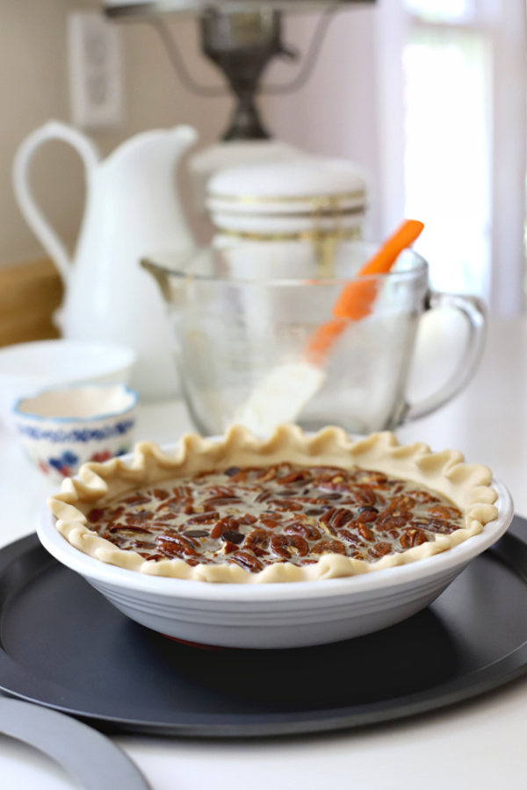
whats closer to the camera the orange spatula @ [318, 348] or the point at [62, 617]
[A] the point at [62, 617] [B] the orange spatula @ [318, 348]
A
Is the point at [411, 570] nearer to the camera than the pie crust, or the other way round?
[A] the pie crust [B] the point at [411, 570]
B
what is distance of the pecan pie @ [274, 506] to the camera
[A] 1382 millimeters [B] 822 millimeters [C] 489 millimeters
B
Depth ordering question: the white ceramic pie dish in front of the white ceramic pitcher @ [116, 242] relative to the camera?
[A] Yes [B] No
A
